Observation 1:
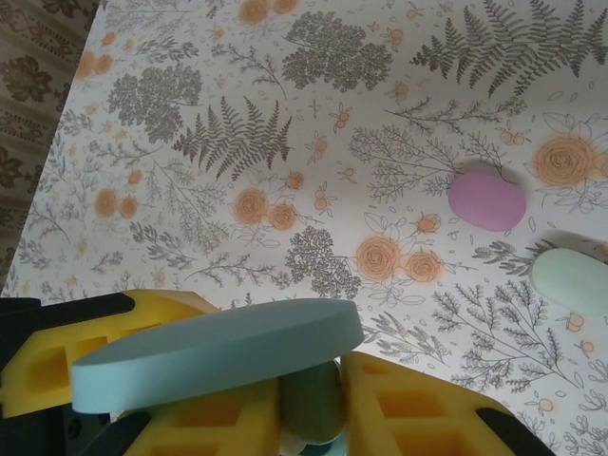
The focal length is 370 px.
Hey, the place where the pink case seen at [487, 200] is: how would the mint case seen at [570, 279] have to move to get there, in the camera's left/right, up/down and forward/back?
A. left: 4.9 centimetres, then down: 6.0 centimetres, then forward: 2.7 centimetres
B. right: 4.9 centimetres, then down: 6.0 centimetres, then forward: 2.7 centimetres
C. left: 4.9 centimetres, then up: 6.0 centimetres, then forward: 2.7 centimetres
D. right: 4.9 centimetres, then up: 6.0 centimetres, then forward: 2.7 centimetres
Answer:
C. left: 4.9 centimetres, then up: 6.0 centimetres, then forward: 2.7 centimetres
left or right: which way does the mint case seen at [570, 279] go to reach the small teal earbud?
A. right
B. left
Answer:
B. left
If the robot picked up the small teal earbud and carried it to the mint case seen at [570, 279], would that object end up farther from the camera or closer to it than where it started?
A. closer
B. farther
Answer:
B. farther
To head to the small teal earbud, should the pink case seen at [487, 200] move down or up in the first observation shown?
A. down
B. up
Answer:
A. down
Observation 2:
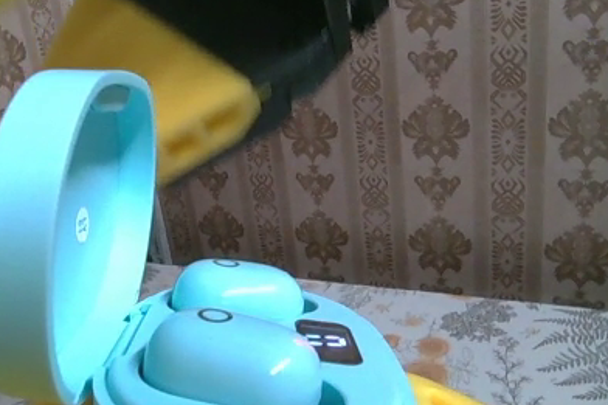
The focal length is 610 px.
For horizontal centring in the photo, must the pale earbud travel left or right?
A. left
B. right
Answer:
B. right
